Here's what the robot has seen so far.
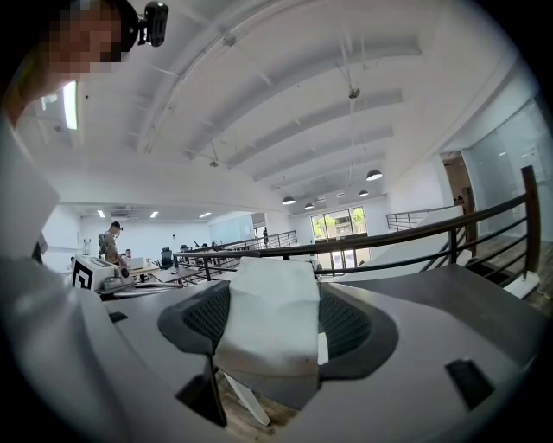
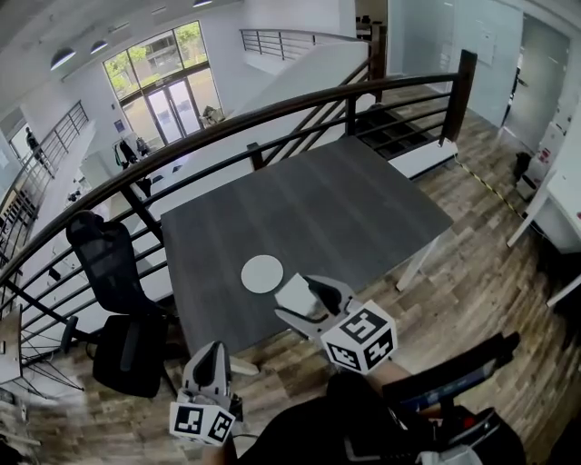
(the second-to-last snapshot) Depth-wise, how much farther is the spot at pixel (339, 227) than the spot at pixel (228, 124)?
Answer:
3.86 m
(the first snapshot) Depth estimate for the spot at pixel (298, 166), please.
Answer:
5.13 m
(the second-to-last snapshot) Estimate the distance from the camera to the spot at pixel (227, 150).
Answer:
3.62 m
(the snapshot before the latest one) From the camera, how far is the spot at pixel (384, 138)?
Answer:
3.25 m
